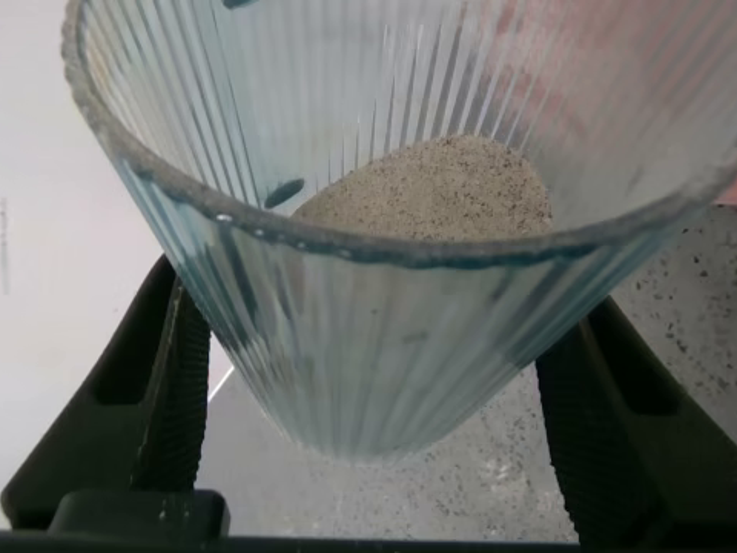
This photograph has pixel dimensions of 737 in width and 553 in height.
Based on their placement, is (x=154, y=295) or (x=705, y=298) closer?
(x=154, y=295)

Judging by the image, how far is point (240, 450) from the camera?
57.7cm

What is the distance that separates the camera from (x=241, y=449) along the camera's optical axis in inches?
22.52

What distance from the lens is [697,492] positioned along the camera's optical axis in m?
0.071

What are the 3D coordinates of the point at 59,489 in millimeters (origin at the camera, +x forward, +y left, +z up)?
(63, 41, -29)

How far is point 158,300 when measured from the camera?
3.65 inches

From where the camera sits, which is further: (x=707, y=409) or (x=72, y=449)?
(x=707, y=409)

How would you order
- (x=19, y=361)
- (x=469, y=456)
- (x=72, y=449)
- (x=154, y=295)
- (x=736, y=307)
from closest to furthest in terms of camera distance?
(x=72, y=449) < (x=154, y=295) < (x=736, y=307) < (x=469, y=456) < (x=19, y=361)

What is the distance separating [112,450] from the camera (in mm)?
68

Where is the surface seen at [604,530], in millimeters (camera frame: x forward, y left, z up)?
(85, -39, -42)

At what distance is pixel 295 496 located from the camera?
1.524 ft

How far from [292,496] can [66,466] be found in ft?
1.466

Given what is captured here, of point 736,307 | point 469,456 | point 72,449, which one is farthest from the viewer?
point 469,456

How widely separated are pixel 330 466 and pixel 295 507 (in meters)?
0.092

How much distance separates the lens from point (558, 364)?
102 mm

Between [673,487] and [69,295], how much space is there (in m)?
0.394

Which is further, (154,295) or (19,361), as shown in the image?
(19,361)

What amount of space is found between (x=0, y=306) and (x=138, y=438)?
1.202 feet

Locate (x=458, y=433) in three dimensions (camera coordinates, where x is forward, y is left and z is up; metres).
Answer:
(0.294, -0.051, -0.091)

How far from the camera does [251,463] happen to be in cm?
55.1

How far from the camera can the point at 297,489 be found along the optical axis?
1.513 feet

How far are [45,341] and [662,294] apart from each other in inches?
17.15
